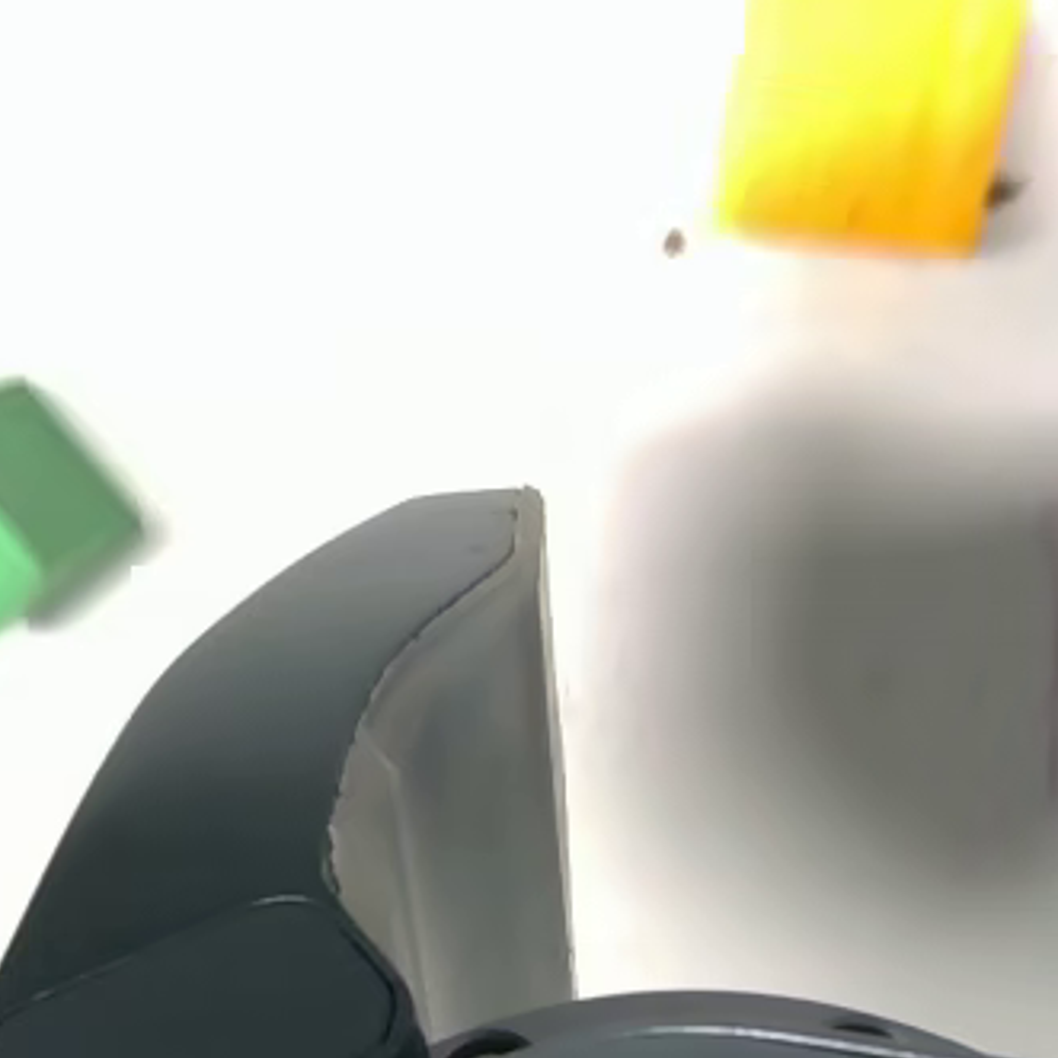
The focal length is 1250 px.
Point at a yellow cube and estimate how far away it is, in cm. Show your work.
Position in the image: (877, 65)
Opposite edges: (732, 86), (1005, 119)
Size in the image = sqrt((1005 - 732)^2 + (119 - 86)^2) = 275 px
Real size ≈ 4.1 cm
Depth = focal length * real size / size in the image = 1250 * 4.1 / 275 = 18.6 cm
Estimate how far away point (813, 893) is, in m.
0.266
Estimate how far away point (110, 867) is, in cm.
8.1
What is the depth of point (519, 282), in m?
0.236
